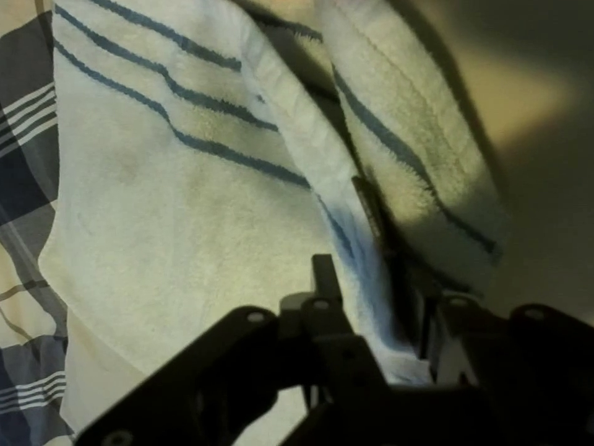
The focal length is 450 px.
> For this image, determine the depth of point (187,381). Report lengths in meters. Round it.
About 0.09 m
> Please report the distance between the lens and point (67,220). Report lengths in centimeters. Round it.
About 40 cm
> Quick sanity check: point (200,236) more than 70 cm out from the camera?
No
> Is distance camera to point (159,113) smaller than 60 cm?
Yes
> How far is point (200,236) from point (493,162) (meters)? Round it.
About 0.18 m
